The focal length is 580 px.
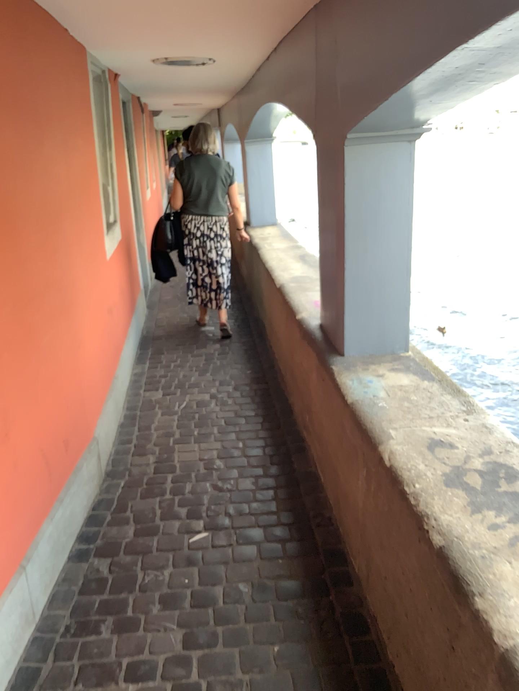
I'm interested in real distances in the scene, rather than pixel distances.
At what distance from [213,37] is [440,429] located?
7.49 feet

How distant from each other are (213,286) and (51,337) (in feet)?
8.37

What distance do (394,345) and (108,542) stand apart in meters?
1.38

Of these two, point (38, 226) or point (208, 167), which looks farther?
point (208, 167)

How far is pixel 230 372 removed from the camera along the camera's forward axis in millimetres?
3854

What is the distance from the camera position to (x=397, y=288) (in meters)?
2.32

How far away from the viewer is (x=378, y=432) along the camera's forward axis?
5.82ft

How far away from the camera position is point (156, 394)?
3.53 meters

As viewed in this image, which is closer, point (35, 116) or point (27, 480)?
point (27, 480)

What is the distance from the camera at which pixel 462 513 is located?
1362 mm

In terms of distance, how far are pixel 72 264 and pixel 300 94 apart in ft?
4.24

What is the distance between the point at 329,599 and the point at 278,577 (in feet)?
0.64

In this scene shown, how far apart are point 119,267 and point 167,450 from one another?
1437 mm

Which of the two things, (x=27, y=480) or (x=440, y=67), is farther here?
(x=27, y=480)

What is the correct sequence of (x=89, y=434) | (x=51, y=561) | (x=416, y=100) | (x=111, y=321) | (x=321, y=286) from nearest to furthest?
1. (x=416, y=100)
2. (x=51, y=561)
3. (x=321, y=286)
4. (x=89, y=434)
5. (x=111, y=321)

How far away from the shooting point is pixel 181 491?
8.34 ft

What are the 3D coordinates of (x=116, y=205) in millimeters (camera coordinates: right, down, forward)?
(-946, -885, 3867)

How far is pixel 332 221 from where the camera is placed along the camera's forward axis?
2209mm

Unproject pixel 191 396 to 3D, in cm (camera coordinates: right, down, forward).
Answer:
(-40, 35, 349)

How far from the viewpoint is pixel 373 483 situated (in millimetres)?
1734

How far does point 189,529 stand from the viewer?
2.30 m

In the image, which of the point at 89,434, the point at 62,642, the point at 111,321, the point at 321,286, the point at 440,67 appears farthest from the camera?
the point at 111,321

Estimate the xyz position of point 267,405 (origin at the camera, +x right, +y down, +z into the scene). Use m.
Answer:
(0.05, 0.39, 3.37)
